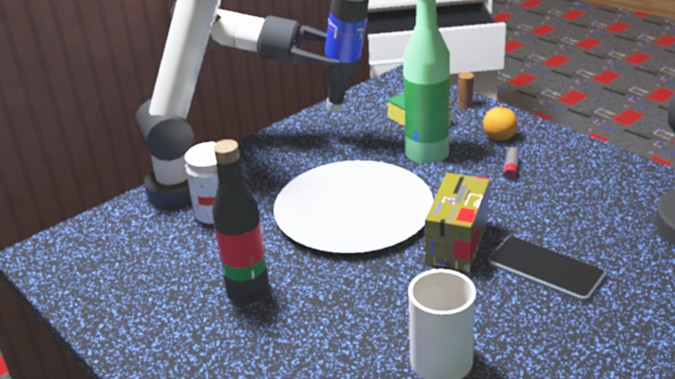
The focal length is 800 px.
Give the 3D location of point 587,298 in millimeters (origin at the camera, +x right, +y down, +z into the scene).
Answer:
(330, 144, 1053)

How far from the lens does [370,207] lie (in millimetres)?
1261

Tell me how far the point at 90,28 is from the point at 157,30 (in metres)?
0.124

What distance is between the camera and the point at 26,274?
1.183 metres

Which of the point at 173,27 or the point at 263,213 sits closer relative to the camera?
the point at 173,27

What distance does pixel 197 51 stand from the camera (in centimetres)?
120.1

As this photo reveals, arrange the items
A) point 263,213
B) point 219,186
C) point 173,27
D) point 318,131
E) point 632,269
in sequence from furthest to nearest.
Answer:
point 318,131
point 263,213
point 173,27
point 632,269
point 219,186

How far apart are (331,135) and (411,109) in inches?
7.94

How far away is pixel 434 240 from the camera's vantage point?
1.112 meters

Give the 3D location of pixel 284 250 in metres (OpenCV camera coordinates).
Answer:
(-0.078, 0.090, 1.190)

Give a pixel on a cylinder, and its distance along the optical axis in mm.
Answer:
(465, 90), 1497 mm

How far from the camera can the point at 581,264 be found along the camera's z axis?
110.6 centimetres

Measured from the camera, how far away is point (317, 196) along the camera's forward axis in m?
1.295

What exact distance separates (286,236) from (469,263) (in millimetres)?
283

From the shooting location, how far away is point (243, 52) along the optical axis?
1.546 meters

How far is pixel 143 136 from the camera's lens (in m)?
1.241

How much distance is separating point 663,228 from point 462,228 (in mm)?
306

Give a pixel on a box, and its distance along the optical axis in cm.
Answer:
(456, 222), 108.7 cm

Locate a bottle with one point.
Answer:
(238, 229)

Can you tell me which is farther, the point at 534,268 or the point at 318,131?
the point at 318,131

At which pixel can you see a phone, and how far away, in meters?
(547, 268), 1.104 meters
